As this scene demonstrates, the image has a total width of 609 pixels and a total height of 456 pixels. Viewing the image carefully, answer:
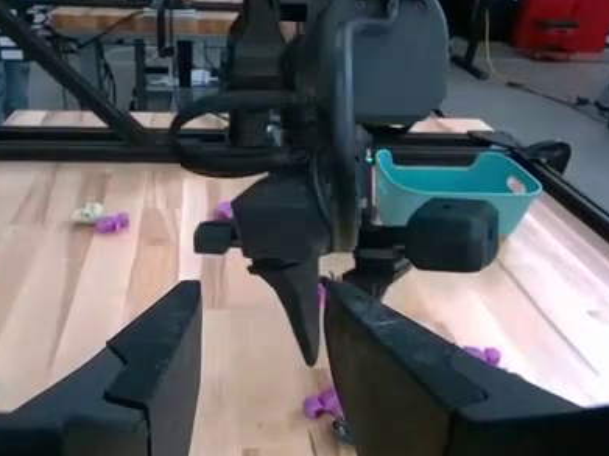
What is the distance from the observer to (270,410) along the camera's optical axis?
13.24 inches

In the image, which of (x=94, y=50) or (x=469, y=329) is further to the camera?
(x=94, y=50)

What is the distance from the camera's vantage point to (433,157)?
2.285ft

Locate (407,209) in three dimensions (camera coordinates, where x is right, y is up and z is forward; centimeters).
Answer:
(9.8, 1.9, 51.8)

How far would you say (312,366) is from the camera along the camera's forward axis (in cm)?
35.2

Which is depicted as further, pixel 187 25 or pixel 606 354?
pixel 187 25

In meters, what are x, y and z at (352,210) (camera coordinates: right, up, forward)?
(0.022, 0.008, 0.245)

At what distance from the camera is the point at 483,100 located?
155.61 inches

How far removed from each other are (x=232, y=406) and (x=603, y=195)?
9.349ft

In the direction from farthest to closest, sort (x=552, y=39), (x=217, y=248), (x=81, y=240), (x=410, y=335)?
(x=552, y=39), (x=81, y=240), (x=217, y=248), (x=410, y=335)

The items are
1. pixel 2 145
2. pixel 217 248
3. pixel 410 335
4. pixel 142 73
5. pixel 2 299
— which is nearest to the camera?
pixel 410 335

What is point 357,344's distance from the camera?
9.0 centimetres

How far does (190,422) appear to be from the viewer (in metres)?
0.089

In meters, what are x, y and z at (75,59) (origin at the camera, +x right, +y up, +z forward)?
(-0.742, 0.548, 1.553)

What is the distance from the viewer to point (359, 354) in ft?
0.295

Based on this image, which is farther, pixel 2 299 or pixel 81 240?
pixel 81 240

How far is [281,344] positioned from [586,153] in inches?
129.76

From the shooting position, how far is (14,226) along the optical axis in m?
0.473

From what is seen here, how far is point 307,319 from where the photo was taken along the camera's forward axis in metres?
0.334

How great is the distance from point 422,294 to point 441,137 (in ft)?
1.149

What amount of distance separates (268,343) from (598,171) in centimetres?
307.5

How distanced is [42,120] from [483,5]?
4622mm

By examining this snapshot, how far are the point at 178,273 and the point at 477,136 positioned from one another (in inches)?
19.75
